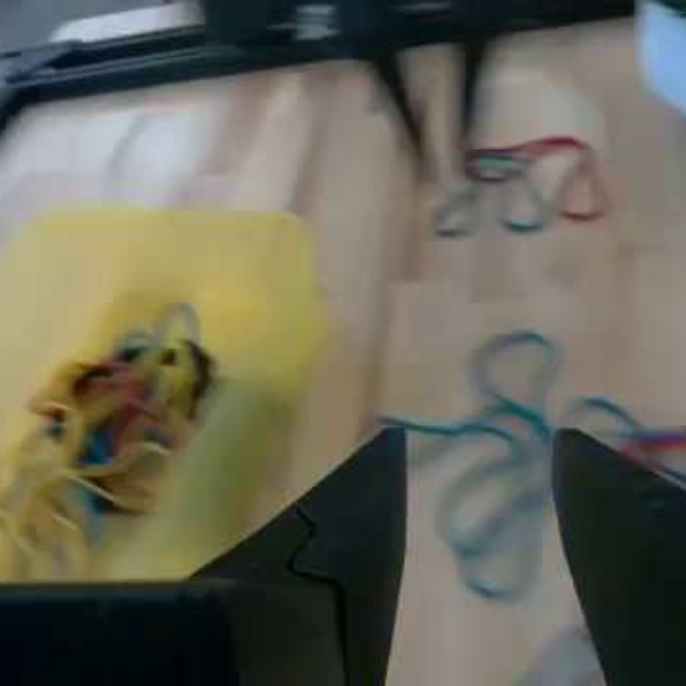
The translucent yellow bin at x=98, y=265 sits 36.6 cm from the gripper's fingertips.
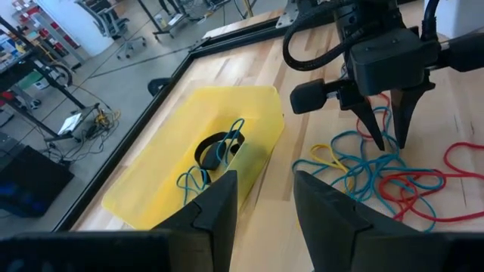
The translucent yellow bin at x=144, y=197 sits 35.1 cm from the gripper's fingertips.
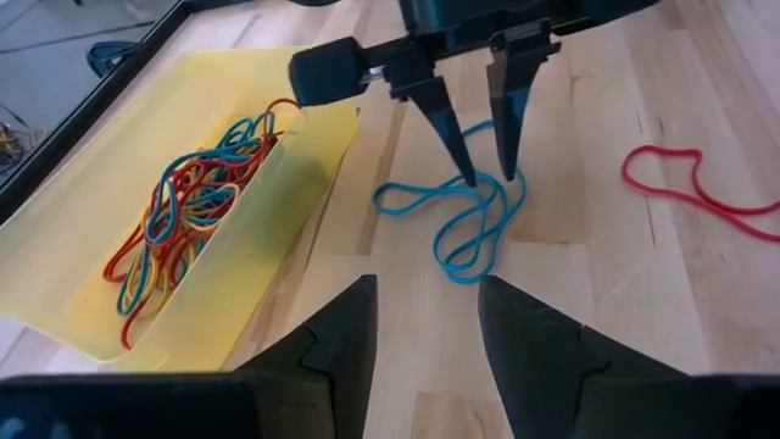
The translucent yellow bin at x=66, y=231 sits 32.9 cm from the gripper's fingertips.
